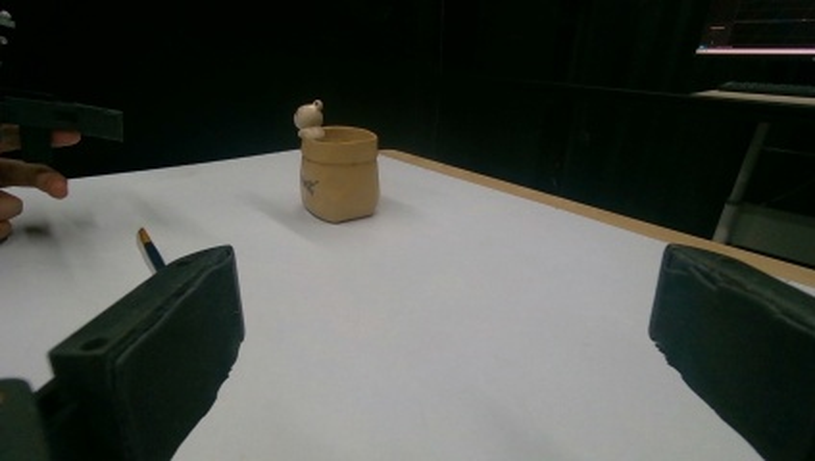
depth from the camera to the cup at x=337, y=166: 374 mm.
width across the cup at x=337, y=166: 73 mm.
